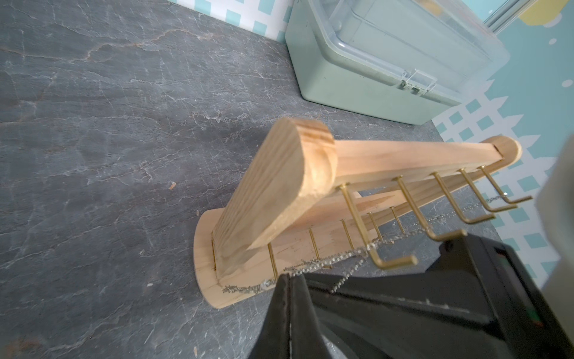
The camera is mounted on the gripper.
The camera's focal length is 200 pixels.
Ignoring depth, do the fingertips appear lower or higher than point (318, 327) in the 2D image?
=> higher
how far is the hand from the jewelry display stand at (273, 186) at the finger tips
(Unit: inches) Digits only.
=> 2
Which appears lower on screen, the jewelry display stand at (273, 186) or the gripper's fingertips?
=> the gripper's fingertips
